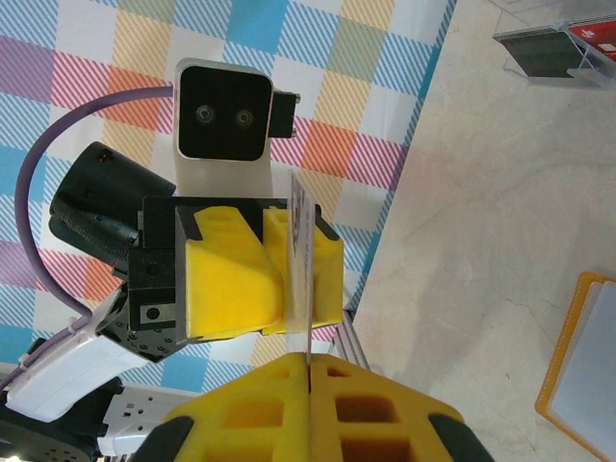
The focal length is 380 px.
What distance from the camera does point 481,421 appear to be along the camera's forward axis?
32.7cm

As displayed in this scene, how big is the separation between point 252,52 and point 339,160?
0.238m

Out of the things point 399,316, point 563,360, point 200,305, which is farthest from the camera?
point 399,316

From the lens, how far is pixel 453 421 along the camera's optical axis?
6.0 cm

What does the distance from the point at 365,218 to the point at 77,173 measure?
57.5 cm

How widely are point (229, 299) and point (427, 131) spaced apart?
531 mm

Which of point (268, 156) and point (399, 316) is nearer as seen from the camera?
point (268, 156)

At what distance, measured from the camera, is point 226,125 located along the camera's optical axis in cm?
17.8

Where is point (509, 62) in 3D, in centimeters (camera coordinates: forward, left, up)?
(40.3, -22.2, 18.3)

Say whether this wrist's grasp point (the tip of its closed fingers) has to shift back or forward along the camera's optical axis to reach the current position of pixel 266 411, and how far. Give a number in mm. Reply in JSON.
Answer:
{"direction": "back", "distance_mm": 21}

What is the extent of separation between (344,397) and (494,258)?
337mm

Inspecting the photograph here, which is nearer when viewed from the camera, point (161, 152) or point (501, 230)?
point (501, 230)

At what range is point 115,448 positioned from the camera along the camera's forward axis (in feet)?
1.363

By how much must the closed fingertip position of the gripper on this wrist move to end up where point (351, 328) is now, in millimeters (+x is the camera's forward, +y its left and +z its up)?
(619, -89, -146)

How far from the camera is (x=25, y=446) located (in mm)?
384

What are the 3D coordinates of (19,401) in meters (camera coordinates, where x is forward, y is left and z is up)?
(0.359, 0.272, -0.162)

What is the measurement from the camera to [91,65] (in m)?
0.615

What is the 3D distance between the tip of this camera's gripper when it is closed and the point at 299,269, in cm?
2.6

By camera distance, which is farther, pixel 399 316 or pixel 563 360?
pixel 399 316

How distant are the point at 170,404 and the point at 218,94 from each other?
40.7 centimetres

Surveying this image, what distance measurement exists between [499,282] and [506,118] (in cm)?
17.0

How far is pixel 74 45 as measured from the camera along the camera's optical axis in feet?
1.985

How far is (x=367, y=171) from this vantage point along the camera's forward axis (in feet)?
2.340

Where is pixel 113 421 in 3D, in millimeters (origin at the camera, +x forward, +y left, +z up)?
(422, 214, -213)

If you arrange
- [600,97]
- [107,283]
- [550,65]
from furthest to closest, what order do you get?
[107,283], [550,65], [600,97]

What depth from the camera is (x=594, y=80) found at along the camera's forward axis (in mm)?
283

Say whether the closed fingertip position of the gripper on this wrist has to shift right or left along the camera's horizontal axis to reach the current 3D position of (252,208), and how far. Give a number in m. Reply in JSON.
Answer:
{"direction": "left", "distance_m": 0.026}
